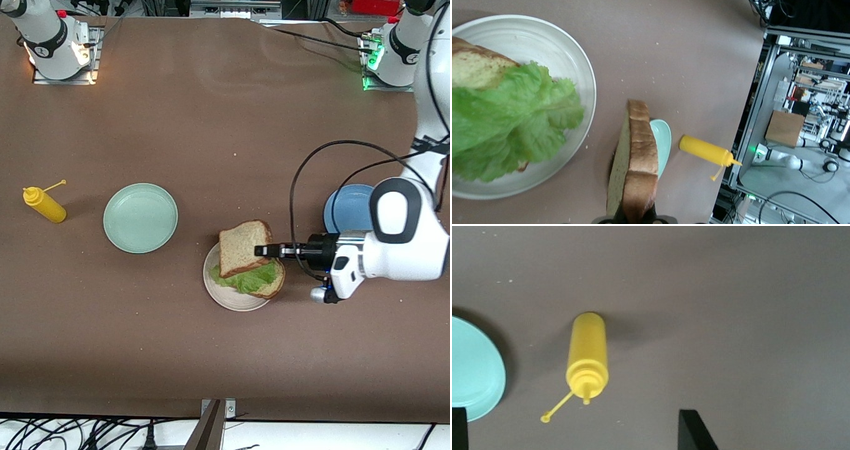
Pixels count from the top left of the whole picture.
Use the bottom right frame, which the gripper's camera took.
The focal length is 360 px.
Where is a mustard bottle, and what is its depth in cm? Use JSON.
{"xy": [586, 357], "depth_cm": 41.3}
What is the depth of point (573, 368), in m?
0.41
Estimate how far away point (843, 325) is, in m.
0.53
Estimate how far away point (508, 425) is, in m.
0.61
